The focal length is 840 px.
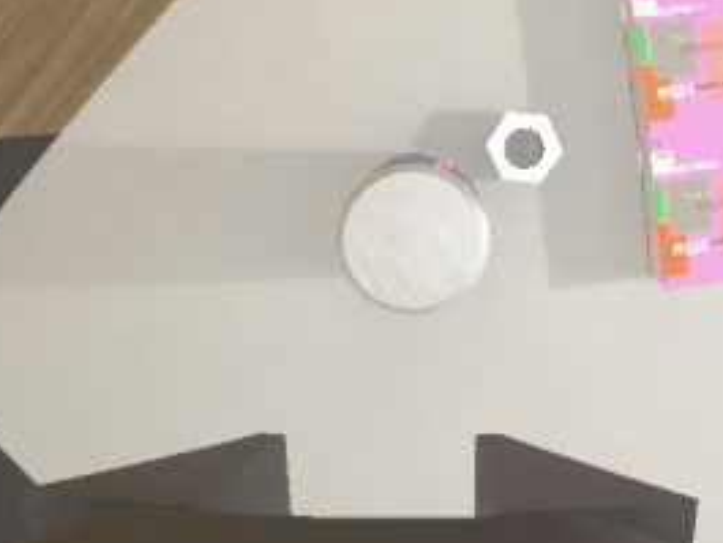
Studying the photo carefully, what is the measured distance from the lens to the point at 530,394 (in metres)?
0.524

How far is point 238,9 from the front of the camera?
496 millimetres

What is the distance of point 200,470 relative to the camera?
0.364 feet

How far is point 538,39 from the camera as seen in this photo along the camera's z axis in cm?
48.2

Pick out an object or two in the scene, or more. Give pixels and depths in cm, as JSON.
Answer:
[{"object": "can", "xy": [413, 236], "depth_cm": 40.1}, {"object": "nut", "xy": [544, 156], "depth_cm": 47.5}]

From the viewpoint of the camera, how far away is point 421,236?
1.313 feet

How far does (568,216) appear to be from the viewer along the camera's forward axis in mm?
500

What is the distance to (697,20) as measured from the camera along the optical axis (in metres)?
0.439
